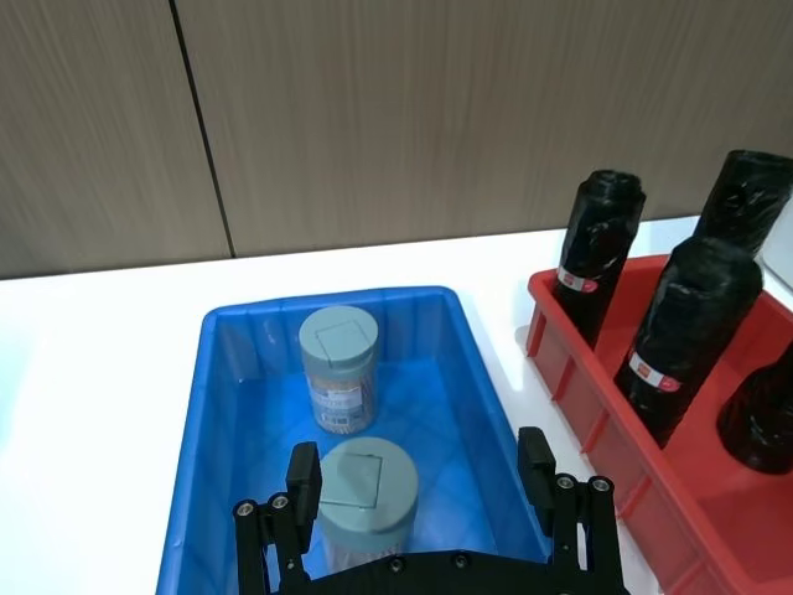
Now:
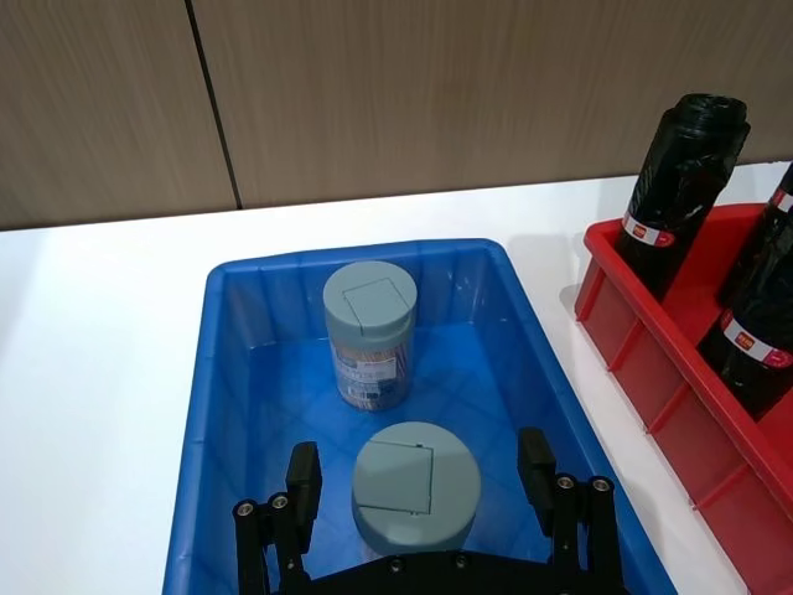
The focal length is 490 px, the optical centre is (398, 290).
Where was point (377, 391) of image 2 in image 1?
[346, 416]
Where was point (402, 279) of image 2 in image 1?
[366, 321]
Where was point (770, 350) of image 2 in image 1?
[661, 377]
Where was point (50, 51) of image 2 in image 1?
[75, 128]
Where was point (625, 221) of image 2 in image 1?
[558, 270]
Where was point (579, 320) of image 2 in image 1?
[529, 356]
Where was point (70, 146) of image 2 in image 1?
[86, 205]
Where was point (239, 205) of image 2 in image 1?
[233, 254]
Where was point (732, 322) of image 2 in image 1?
[634, 355]
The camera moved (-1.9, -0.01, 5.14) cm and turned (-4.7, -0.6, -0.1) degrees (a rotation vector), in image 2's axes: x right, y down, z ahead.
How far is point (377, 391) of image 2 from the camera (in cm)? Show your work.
In image 1: (346, 416)
Lens distortion: small
Corrected for the turn = (346, 416) rotated by (4.7, 0.6, 0.1) degrees = (352, 374)
Disparity in x = 352 − 377 = -25 px
Pixels from centre = 352 − 398 = -46 px
Depth = (focal length × move right − pixels from centre × move ahead) / disparity = (490 × (-1.9) − (-46) × 5.14) / (-25) = (-931 − (-236.44)) / (-25) = -694.56 / (-25) = 27.8 cm
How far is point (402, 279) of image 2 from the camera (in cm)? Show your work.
In image 1: (366, 321)
Lens distortion: small
Corrected for the turn = (366, 321) rotated by (4.7, 0.6, 0.1) degrees = (371, 281)
Disparity in x = 371 − 402 = -31 px
Pixels from centre = 371 − 398 = -27 px
Depth = (focal length × move right − pixels from centre × move ahead) / disparity = (490 × (-1.9) − (-27) × 5.14) / (-31) = (-931 − (-138.78)) / (-31) = -792.22 / (-31) = 25.6 cm
